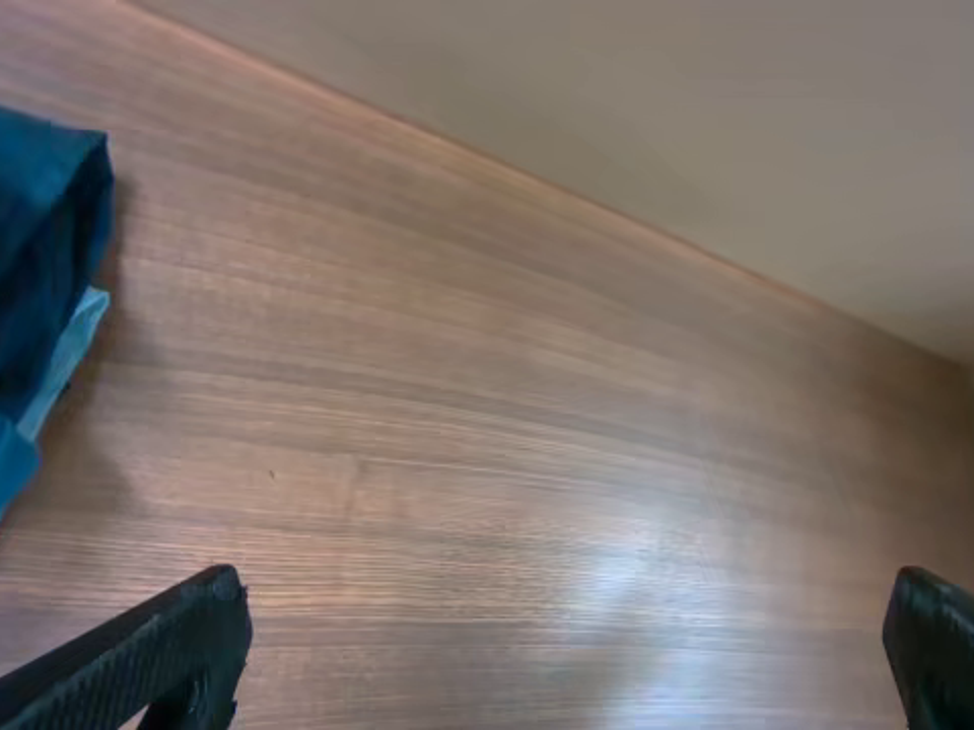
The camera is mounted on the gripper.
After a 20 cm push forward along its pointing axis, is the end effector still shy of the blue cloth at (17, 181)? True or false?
True.
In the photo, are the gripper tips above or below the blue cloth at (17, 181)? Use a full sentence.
The gripper tips appear below the blue cloth at (17, 181) in the photo.
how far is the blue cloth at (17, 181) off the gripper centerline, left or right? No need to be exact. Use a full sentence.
The left/right displacement of the blue cloth at (17, 181) relative to the tool tip is 27 cm left.
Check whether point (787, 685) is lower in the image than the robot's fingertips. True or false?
True.
